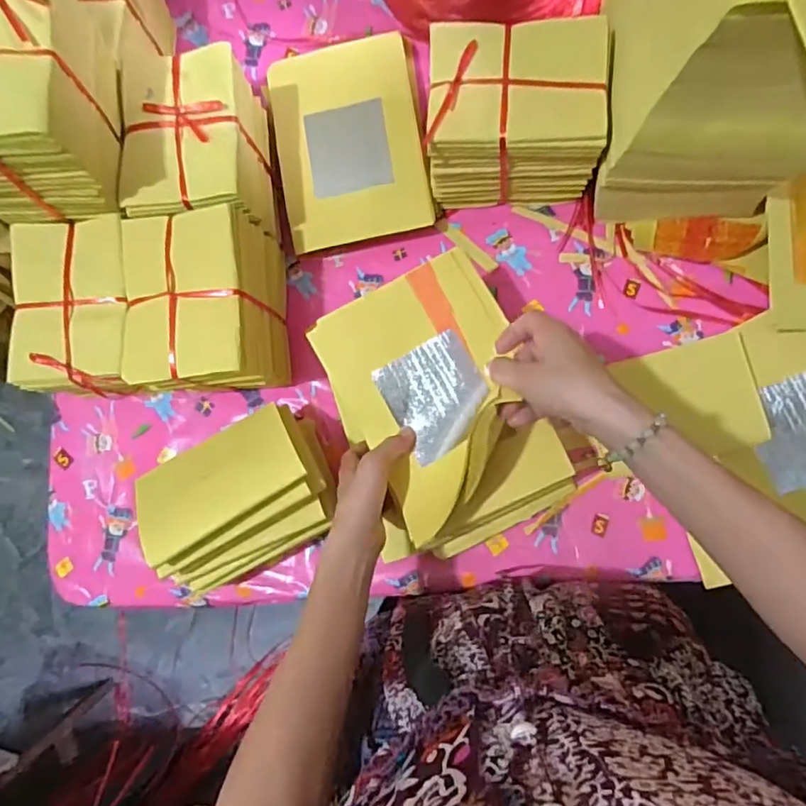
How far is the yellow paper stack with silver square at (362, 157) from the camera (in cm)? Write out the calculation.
Endpoints: (332, 45), (364, 241)
True size ≈ 23.3 cm
Size in the image = √((364 - 332)² + (241 - 45)²) = 199 px
Focal length ≈ 570 px
Depth = focal length · true size / size in the image = 570 · 23.3 / 199 = 66.7 cm
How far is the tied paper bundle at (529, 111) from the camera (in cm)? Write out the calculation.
Endpoints: (519, 23), (519, 202)
True size ≈ 18.8 cm
Size in the image = 202 - 23 = 179 px
Depth = focal length · true size / size in the image = 570 · 18.8 / 179 = 59.9 cm
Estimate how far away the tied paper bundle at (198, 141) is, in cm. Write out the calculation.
Endpoints: (128, 53), (279, 238)
True size ≈ 25.7 cm
Size in the image = √((279 - 128)² + (238 - 53)²) = 239 px
Depth = focal length · true size / size in the image = 570 · 25.7 / 239 = 61.3 cm
